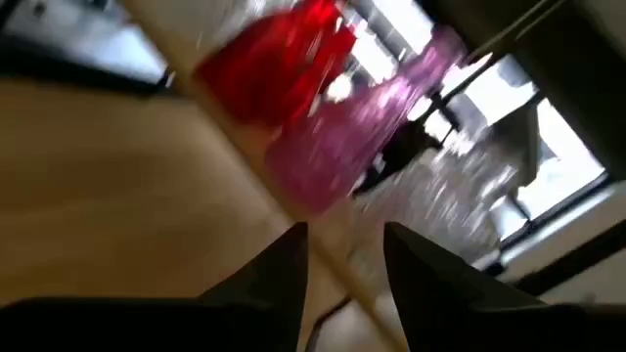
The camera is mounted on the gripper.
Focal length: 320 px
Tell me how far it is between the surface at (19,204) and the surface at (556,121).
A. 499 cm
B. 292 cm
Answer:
B.
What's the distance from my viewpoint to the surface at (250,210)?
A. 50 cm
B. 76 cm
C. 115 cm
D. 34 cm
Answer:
A.
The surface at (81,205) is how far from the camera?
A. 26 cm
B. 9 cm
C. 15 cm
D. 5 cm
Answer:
A.
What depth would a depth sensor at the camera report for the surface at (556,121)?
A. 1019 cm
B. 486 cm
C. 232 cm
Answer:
C.
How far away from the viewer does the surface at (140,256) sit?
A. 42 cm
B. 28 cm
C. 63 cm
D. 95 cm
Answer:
B.
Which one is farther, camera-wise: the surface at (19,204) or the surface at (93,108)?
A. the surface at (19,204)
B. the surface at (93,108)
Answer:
B.
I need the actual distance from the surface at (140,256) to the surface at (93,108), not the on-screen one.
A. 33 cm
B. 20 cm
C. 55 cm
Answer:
B.
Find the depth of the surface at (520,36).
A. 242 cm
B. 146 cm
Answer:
A.
